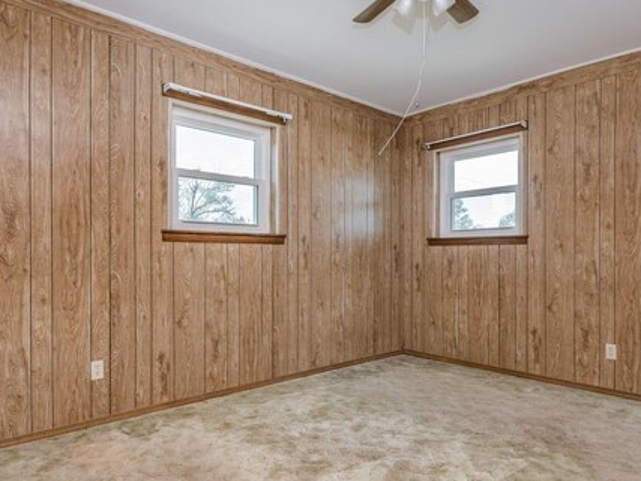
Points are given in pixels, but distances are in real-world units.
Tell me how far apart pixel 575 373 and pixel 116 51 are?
4.01 metres

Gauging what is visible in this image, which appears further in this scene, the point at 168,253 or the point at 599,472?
the point at 168,253

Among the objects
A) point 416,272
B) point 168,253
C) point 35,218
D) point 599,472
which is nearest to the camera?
point 599,472

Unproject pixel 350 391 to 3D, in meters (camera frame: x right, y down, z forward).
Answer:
(0.23, 1.16, 3.43)

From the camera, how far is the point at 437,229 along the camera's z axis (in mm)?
4537

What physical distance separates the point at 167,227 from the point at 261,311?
3.29ft

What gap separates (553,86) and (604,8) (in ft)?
3.34

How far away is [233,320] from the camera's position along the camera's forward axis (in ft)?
11.4

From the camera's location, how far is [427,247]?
4580 millimetres

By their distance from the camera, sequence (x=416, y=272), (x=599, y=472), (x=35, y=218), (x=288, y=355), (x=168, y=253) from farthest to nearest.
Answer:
(x=416, y=272) → (x=288, y=355) → (x=168, y=253) → (x=35, y=218) → (x=599, y=472)

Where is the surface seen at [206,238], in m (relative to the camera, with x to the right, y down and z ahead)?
(-0.82, -0.01, 3.33)

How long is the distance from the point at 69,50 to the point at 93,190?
818mm

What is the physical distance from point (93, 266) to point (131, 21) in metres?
1.57

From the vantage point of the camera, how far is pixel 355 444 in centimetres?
243

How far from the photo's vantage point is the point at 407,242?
15.6ft

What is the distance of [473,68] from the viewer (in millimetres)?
3619

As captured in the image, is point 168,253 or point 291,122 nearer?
point 168,253

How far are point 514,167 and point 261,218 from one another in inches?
89.4

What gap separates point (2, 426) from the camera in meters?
2.48

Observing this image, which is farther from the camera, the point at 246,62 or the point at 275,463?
the point at 246,62

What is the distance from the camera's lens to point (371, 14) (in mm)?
2319

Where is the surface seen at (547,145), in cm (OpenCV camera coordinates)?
(189, -79, 372)

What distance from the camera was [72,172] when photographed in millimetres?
2800
